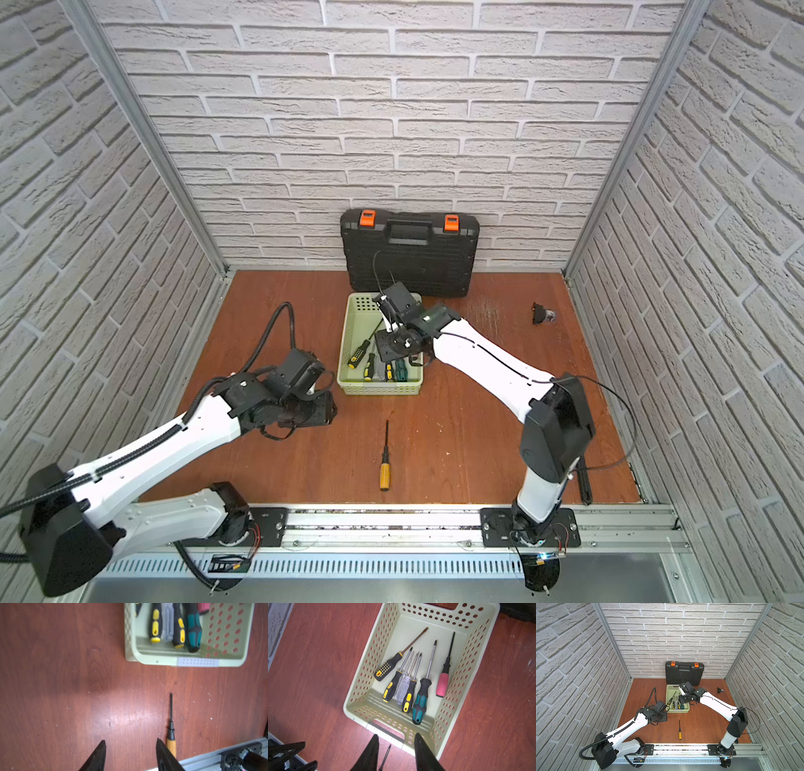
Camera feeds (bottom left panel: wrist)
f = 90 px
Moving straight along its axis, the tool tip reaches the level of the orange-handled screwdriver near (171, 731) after 9.6 cm.
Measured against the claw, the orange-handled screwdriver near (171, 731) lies right.
